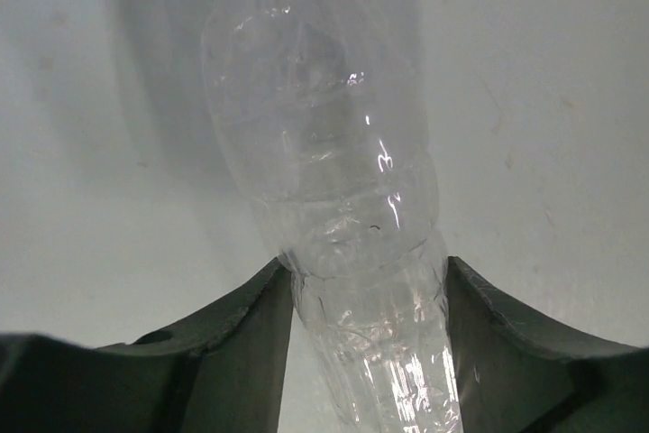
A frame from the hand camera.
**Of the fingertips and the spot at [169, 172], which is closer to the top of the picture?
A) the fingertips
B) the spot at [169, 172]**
B) the spot at [169, 172]

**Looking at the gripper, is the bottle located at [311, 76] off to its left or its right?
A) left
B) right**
A) left

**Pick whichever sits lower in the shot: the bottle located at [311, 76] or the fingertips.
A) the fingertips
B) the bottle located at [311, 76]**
A) the fingertips

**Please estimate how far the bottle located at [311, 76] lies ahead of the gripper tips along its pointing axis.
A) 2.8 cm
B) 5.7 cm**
B) 5.7 cm

